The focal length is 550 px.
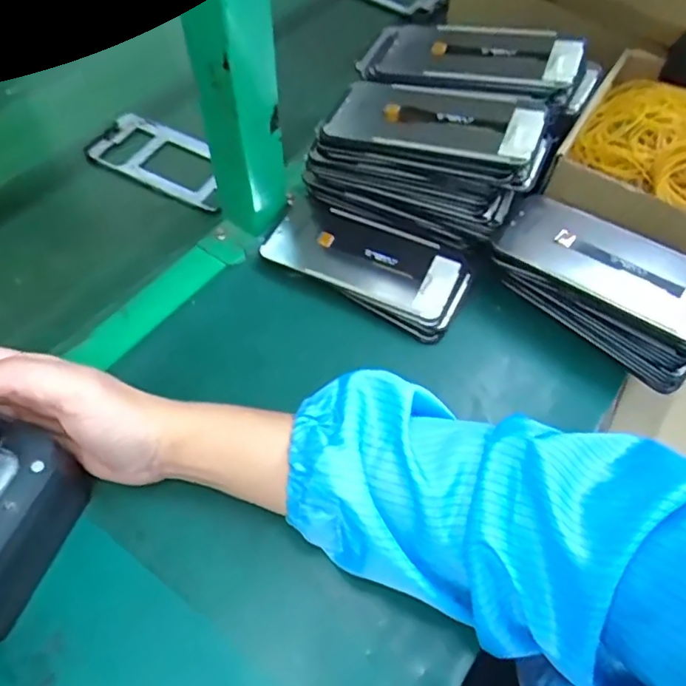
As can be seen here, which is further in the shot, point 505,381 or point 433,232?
point 433,232

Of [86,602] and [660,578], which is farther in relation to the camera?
[86,602]

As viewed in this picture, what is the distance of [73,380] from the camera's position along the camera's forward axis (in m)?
0.294

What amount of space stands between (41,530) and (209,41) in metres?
0.304

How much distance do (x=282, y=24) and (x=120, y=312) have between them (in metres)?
0.502

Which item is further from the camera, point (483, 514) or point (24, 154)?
point (24, 154)

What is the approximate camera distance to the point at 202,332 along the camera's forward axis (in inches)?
16.71

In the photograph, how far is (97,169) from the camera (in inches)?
21.05

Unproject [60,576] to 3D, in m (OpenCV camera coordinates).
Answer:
(-0.170, 0.140, 0.332)

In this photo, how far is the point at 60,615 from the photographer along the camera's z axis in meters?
0.322

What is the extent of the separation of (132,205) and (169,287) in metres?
0.115

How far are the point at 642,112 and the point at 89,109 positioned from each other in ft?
1.704

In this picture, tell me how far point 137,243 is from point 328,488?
30.4 cm

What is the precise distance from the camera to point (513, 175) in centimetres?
40.2

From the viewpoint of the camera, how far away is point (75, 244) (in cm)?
48.2

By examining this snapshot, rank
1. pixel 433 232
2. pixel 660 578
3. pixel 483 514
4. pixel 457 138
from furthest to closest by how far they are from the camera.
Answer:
pixel 433 232 → pixel 457 138 → pixel 483 514 → pixel 660 578

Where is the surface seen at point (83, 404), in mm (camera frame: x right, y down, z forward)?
(-139, 33, 295)

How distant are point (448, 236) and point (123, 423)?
29.3 cm

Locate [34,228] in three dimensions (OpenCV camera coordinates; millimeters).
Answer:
(-277, -102, 496)

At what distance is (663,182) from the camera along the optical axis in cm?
41.8

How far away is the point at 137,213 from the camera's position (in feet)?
1.646

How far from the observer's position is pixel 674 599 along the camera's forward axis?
0.229 m

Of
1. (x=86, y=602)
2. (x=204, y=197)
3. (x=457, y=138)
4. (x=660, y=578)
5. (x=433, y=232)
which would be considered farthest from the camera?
(x=204, y=197)
